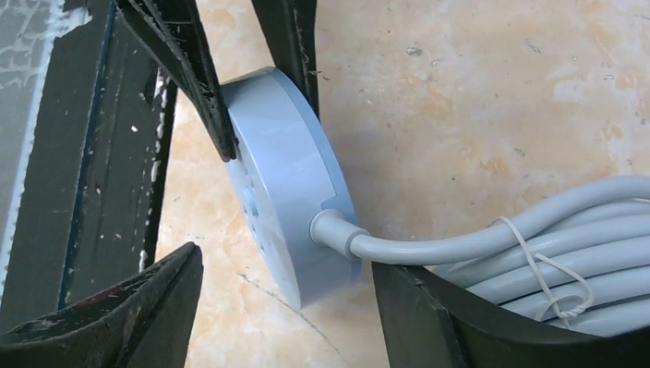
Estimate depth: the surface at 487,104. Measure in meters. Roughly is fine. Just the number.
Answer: 0.23
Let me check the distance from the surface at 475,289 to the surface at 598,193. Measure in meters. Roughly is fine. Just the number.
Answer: 0.04
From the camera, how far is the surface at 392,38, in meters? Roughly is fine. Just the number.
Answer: 0.25
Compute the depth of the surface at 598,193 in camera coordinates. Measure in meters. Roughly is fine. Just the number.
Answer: 0.12
